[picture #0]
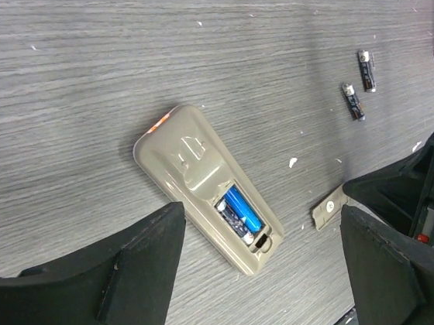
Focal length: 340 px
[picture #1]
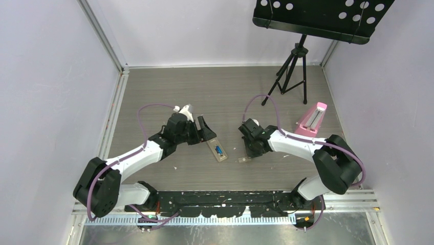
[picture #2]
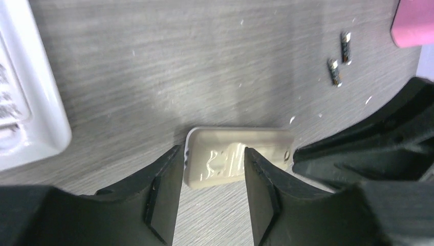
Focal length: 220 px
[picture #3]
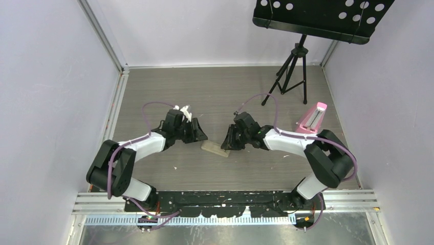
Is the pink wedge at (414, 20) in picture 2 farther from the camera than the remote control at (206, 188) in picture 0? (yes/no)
yes

